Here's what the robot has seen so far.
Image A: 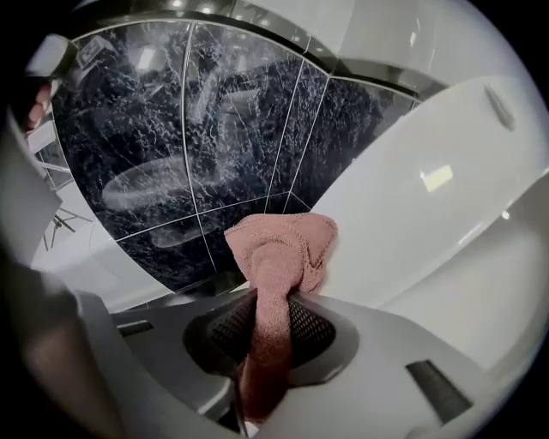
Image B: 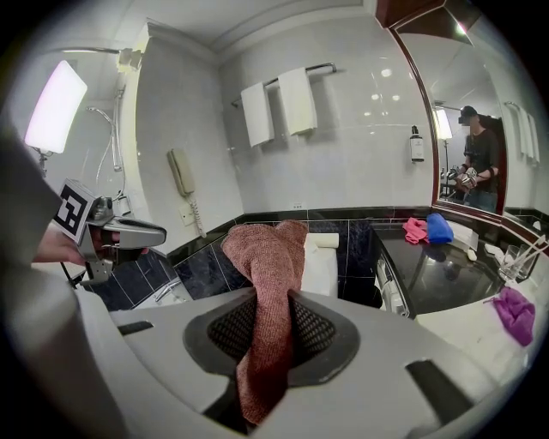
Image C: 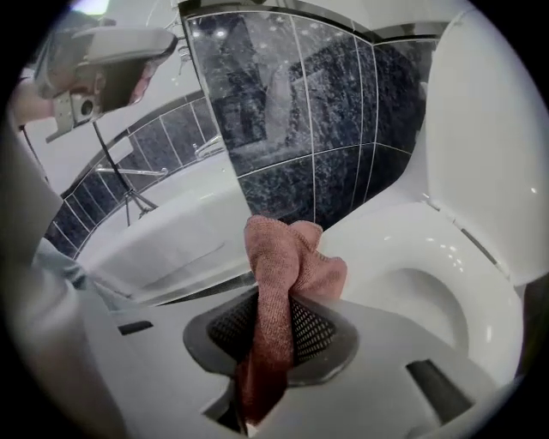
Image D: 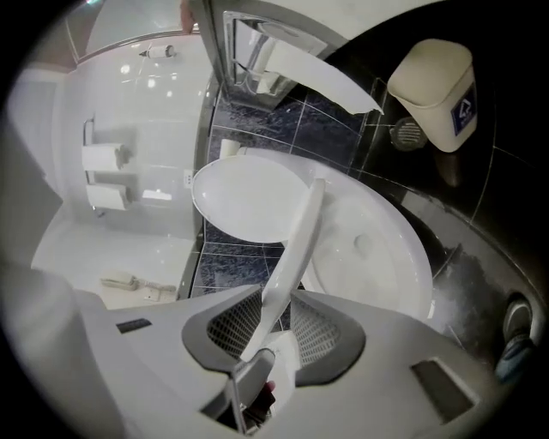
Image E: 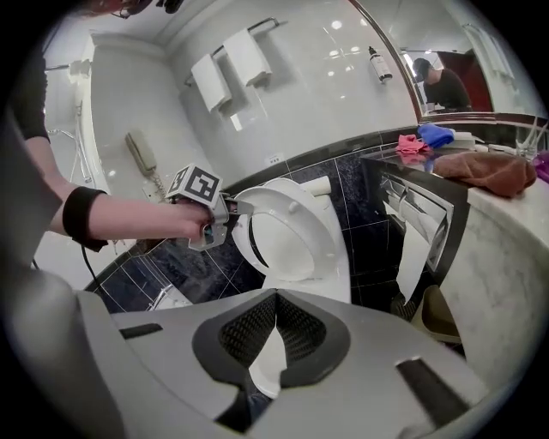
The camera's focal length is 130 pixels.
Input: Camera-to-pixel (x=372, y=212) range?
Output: 610 millimetres from the camera.
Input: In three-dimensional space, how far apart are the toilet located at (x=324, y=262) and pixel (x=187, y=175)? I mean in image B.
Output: About 722 millimetres apart.
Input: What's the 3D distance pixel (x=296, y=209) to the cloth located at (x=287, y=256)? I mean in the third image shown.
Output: About 365 millimetres.
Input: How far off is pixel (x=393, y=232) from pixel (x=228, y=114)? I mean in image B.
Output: 1174 millimetres
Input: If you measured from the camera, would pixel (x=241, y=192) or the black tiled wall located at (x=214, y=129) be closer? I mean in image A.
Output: The black tiled wall located at (x=214, y=129), it seems.
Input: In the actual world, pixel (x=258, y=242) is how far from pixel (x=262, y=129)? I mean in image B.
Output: I get 664 millimetres.
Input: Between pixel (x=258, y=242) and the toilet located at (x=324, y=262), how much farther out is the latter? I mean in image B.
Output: 439 millimetres behind.
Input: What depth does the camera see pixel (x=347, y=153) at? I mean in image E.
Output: I'd say 514 millimetres.
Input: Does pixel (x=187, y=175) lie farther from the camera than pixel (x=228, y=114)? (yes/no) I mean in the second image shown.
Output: No
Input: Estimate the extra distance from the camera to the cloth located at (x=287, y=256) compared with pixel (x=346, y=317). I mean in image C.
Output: The cloth located at (x=287, y=256) is farther by 46 millimetres.
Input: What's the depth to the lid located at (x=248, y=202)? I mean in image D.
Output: Somewhere near 486 millimetres.
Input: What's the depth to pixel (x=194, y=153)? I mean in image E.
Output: 641 millimetres from the camera.
